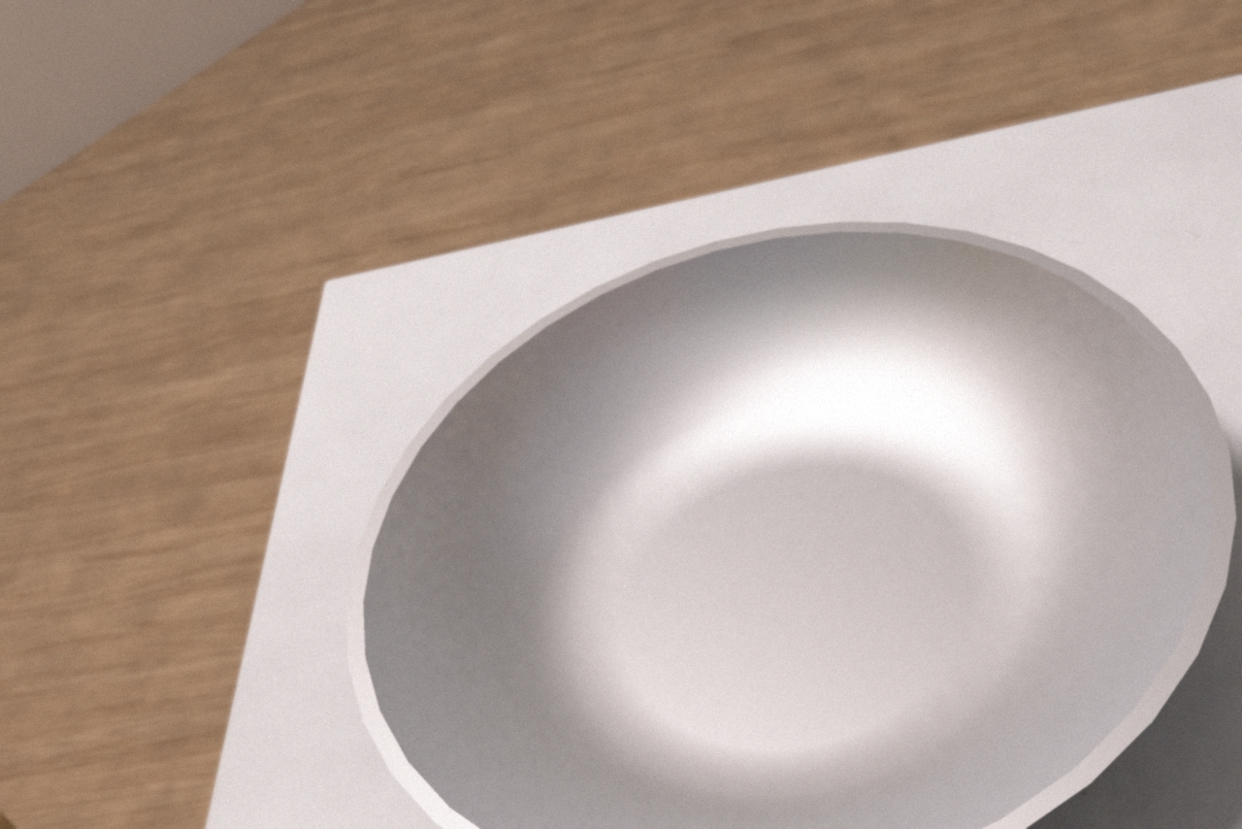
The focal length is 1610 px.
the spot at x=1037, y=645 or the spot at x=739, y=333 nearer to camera The spot at x=1037, y=645
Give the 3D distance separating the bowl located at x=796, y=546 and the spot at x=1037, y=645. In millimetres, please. 49 mm
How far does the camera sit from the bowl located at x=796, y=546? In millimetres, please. 288 mm
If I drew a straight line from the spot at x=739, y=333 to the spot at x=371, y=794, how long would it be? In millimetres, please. 111 mm
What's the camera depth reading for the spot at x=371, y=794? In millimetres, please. 280 mm
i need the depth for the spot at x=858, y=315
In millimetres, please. 309 mm
